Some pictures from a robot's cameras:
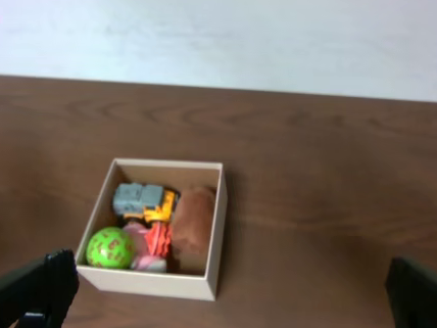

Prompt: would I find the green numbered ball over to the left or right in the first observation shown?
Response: Left.

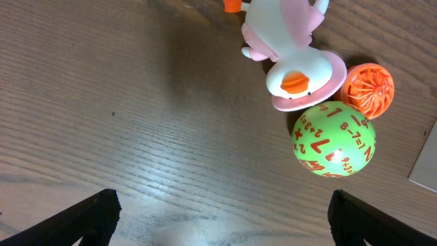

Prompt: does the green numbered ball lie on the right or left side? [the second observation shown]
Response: Right.

